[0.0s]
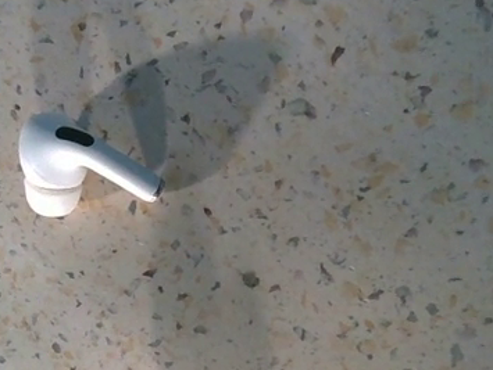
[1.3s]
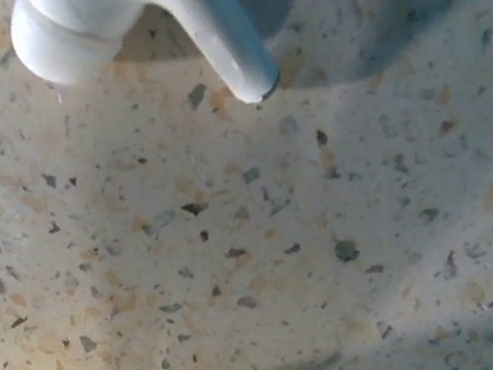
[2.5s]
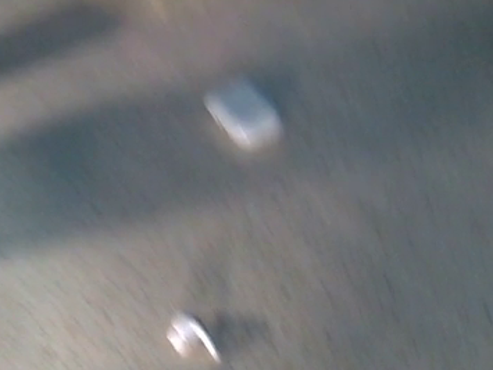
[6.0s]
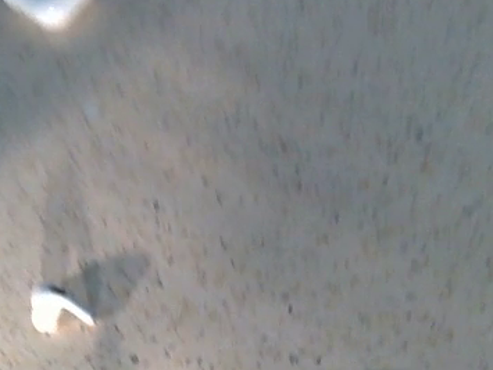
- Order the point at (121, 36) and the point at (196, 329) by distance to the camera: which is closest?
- The point at (196, 329)
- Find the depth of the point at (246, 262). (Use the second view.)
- 8 centimeters
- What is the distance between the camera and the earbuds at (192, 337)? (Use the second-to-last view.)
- 33 centimeters
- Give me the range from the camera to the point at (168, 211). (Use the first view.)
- 12 centimeters
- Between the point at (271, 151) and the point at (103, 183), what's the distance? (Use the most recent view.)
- 9 centimeters
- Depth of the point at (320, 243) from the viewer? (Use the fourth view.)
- 24 centimeters
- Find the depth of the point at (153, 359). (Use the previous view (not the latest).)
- 33 centimeters
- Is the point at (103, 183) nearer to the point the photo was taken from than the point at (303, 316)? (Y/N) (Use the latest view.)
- N
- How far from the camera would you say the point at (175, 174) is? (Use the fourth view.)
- 27 centimeters
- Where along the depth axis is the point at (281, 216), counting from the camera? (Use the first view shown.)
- 11 centimeters
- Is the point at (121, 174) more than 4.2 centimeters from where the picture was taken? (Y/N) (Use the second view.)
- Y
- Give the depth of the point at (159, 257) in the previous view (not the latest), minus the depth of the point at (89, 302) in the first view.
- 25 centimeters
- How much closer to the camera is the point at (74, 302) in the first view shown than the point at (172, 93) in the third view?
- 36 centimeters
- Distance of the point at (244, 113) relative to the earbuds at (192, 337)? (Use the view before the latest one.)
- 19 centimeters
